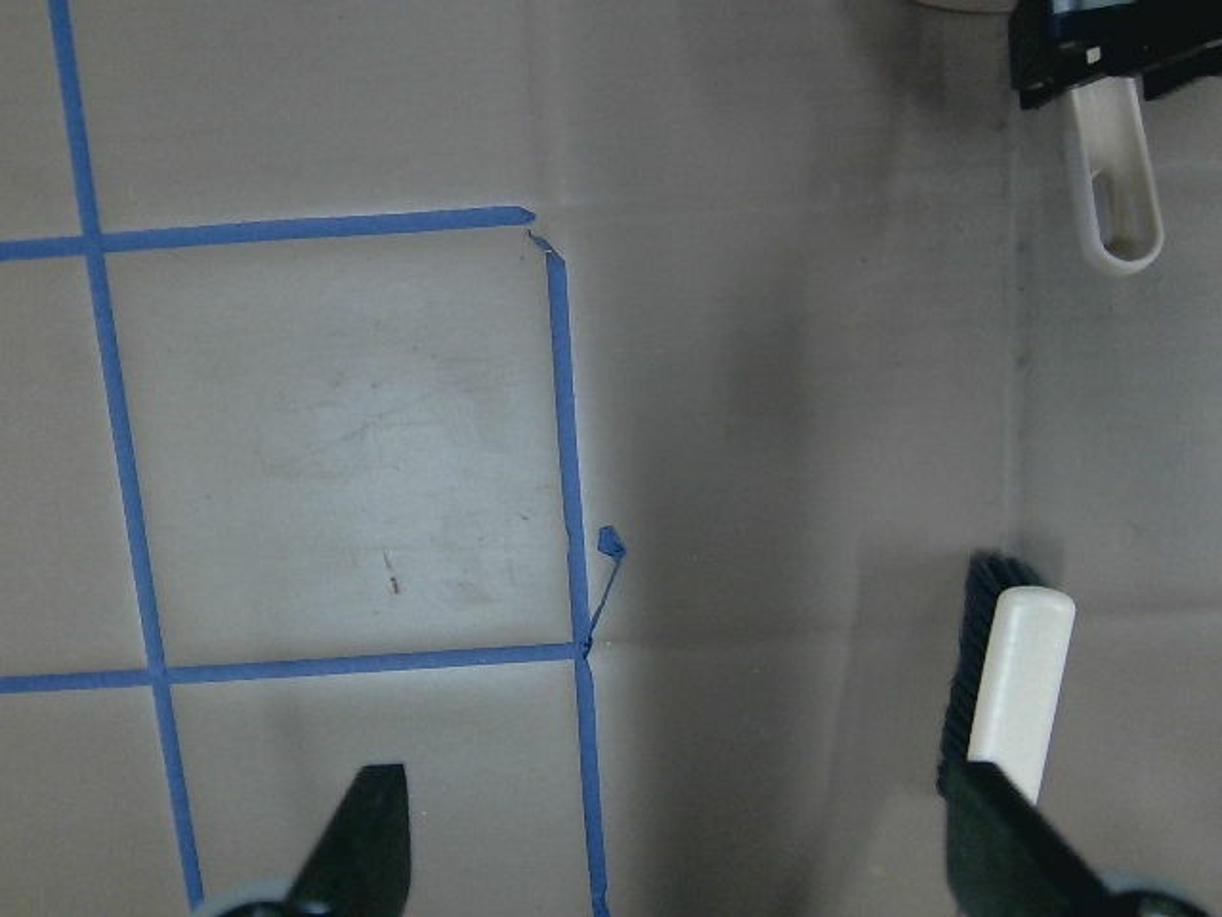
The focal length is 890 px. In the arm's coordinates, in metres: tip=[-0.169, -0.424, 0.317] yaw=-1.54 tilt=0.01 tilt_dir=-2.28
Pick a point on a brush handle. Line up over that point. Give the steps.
Brush handle: at (1033, 621)
Going straight down, the gripper lands at: (637, 494)
Offset right in the image ≈ 0.194 m
Offset up in the image ≈ -0.061 m
Image right, in the arm's axes = (cos(yaw), sin(yaw)) = (cos(-1.54), sin(-1.54)) = (0.031, -1.000)
Image up, in the arm's axes = (-sin(yaw), cos(yaw)) = (1.000, 0.031)
Move = offset right * image right + offset up * image up = 0.194 * (0.031, -1.000) + (-0.061) * (1.000, 0.031) = (-0.055, -0.196) m
Target = tip + move = (-0.169, -0.424) + (-0.055, -0.196) = (-0.224, -0.620) m
Length of the move = sqrt((-0.055)^2 + (-0.196)^2) = 0.204 m
Lined up before the move (within 0.02 m)? 0.204 >= 0.02, so no
